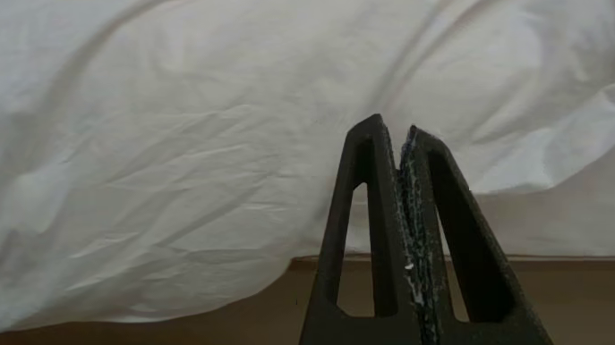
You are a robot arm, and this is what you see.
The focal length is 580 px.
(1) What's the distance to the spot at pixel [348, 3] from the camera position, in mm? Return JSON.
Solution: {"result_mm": 467}
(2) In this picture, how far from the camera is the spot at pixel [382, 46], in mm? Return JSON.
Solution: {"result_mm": 463}
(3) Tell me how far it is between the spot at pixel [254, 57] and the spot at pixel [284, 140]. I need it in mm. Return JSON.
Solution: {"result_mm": 71}
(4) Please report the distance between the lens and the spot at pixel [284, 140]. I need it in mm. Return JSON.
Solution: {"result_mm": 480}
